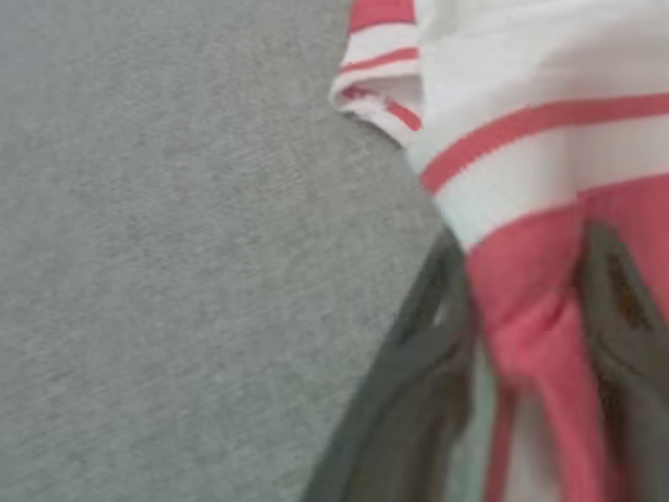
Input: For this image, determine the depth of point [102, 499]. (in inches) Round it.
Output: 6 in
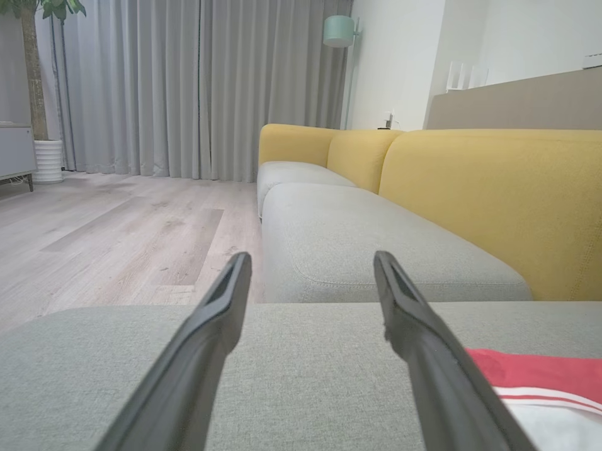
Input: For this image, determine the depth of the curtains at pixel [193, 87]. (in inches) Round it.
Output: 128 in
